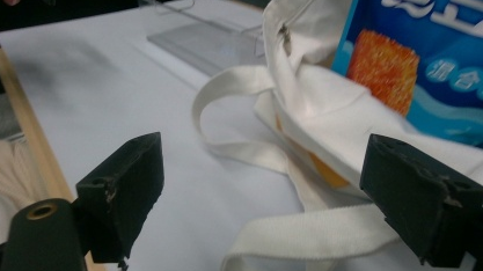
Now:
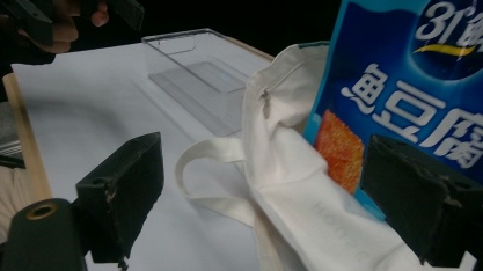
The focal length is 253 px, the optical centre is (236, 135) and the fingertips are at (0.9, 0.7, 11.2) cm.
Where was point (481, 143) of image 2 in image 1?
out of view
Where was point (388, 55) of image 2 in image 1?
out of view
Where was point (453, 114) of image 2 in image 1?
out of view
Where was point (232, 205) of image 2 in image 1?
[259, 152]
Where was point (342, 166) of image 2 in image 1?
[387, 91]
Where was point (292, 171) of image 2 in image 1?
[328, 103]
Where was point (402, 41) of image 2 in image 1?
out of view
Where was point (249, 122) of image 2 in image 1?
[271, 54]
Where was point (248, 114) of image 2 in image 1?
[269, 45]
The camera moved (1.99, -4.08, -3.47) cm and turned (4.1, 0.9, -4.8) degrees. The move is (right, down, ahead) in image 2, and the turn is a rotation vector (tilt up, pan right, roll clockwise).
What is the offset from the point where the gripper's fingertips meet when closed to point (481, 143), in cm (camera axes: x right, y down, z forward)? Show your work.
Same point in image 1: out of view, so can't triangulate
Estimated depth ≈ 16.4 cm
Right of the camera = (x − centre x) × depth / focal length = (481 − 236) × 16.4 / 253 = 15.9 cm
Down from the camera = (y − centre y) × depth / focal length = (143 − 135) × 16.4 / 253 = 0.5 cm
Offset = (right, down, depth) − fingertips = (15.9, 0.5, 16.4) − (0.9, 0.7, 11.2) = (15.0, -0.2, 5.2) cm
Between the fingers? no
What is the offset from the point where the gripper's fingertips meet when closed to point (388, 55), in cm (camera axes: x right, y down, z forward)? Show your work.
Same point in image 1: out of view, so can't triangulate
Estimated depth ≈ 20.0 cm
Right of the camera = (x − centre x) × depth / focal length = (388 − 236) × 20.0 / 253 = 12.0 cm
Down from the camera = (y − centre y) × depth / focal length = (55 − 135) × 20.0 / 253 = -6.3 cm
Offset = (right, down, depth) − fingertips = (12.0, -6.3, 20.0) − (0.9, 0.7, 11.2) = (11.1, -7.0, 8.8) cm
Between the fingers? no
